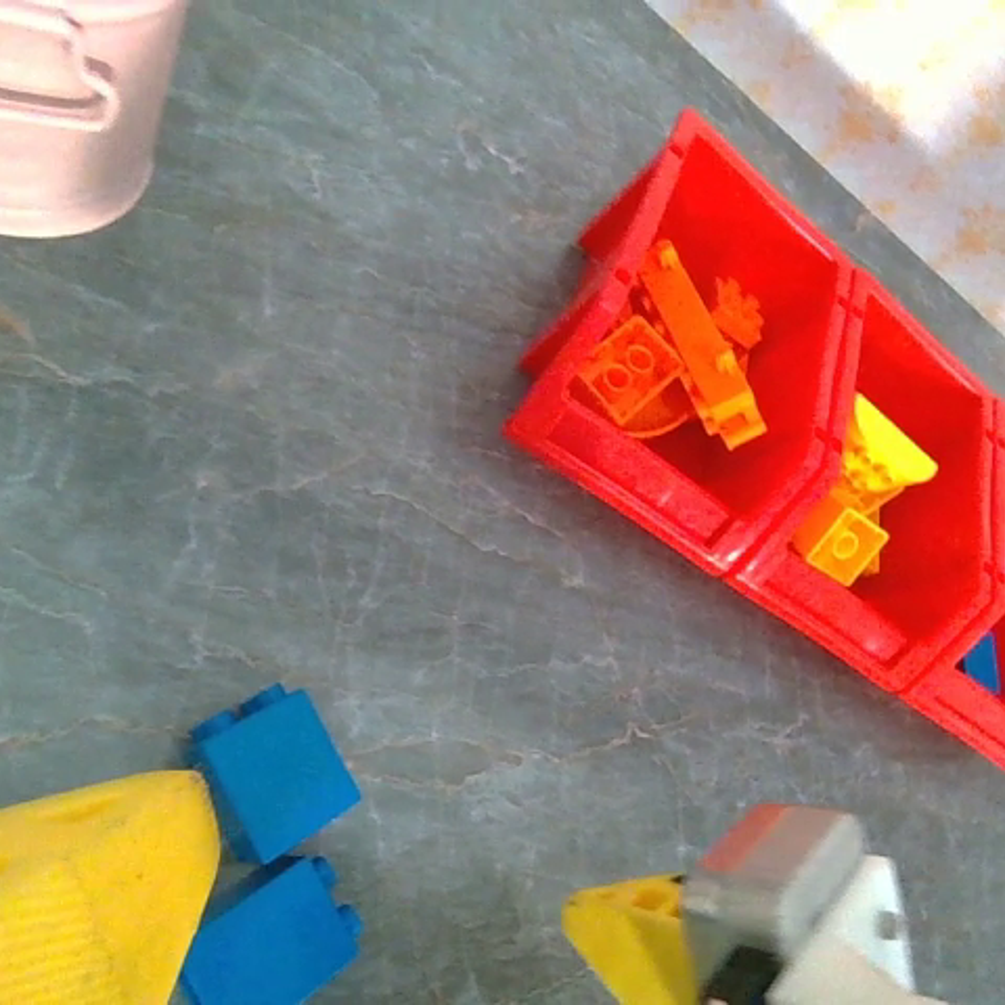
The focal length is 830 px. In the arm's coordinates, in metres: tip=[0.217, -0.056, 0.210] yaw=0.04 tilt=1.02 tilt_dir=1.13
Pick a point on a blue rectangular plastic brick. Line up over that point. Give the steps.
Blue rectangular plastic brick: at (273, 769)
Spot straight below the gripper: (236, 840)
Gap right in the image ≈ 0.007 m
Gap up in the image ≈ 0.019 m
Image right, in the arm's axes = (cos(yaw), sin(yaw)) = (cos(0.04), sin(0.04)) = (0.999, 0.040)
Image up, in the arm's axes = (-sin(yaw), cos(yaw)) = (-0.040, 0.999)
Move = gap right × image right + gap up × image up = 0.007 × (0.999, 0.040) + 0.019 × (-0.040, 0.999) = (0.006, 0.019) m
Target = tip + move = (0.217, -0.056) + (0.006, 0.019) = (0.223, -0.037) m
Length of the move = √(0.006² + 0.019²) = 0.01992 m
Already lined up (within 0.02 m)? 0.01992 < 0.02, so yes
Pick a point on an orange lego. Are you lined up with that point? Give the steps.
Orange lego: at (633, 367)
Spot straight below the gripper: (236, 840)
Gap right in the image ≈ 0.128 m
Gap up in the image ≈ 0.189 m
Image right, in the arm's axes = (cos(yaw), sin(yaw)) = (cos(0.04), sin(0.04)) = (0.999, 0.040)
Image up, in the arm's axes = (-sin(yaw), cos(yaw)) = (-0.040, 0.999)
Move = gap right × image right + gap up × image up = 0.128 × (0.999, 0.040) + 0.189 × (-0.040, 0.999) = (0.120, 0.194) m
Target = tip + move = (0.217, -0.056) + (0.120, 0.194) = (0.337, 0.138) m
Length of the move = √(0.120² + 0.194²) = 0.228 m
Lined up (within 0.02 m)? 0.228 ≥ 0.02, so no
